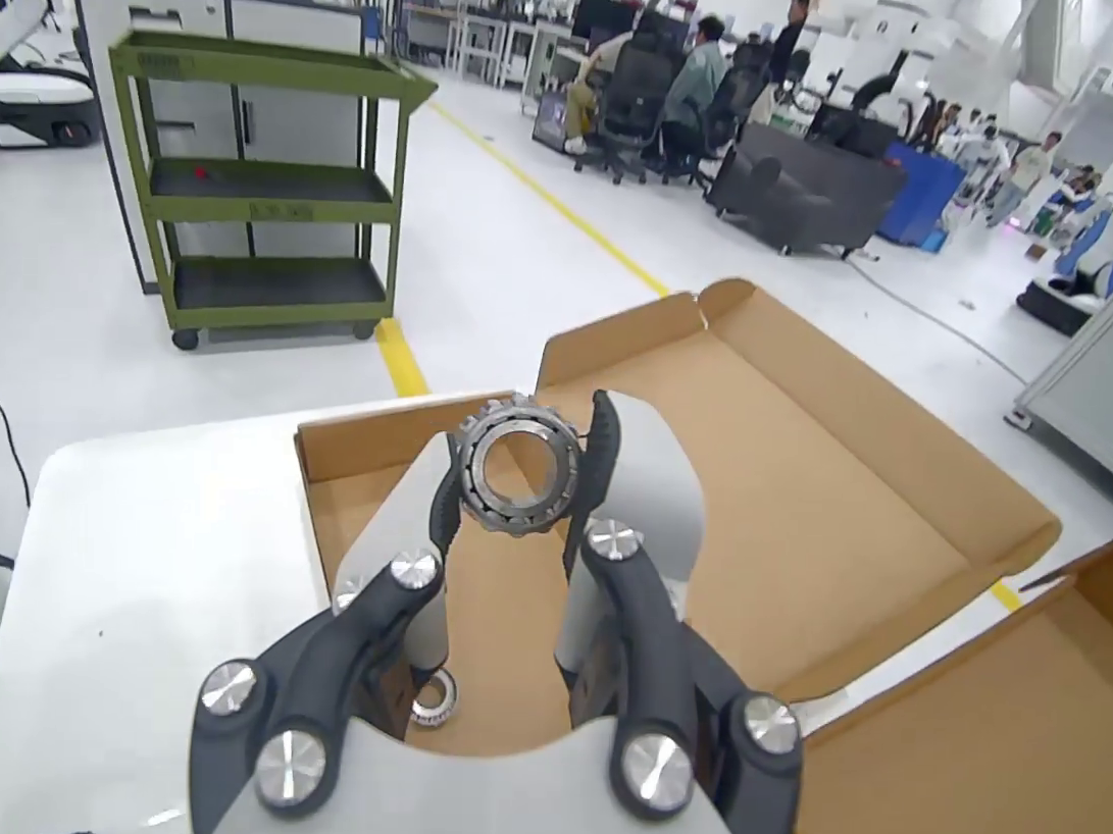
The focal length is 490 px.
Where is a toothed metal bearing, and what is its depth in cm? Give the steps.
Position in the image: (514, 415)
Opposite edges: (519, 395), (519, 535)
Apparent size = 535 - 395 = 140 px
Physical size ~ 3.6 cm
Distance from the camera = focal length * physical size / apparent size = 490 * 3.6 / 140 = 12.6 cm
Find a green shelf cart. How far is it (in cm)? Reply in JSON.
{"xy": [206, 292], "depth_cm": 141.2}
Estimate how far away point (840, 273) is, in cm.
305.6
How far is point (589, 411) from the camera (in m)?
0.453
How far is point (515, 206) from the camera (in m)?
2.693
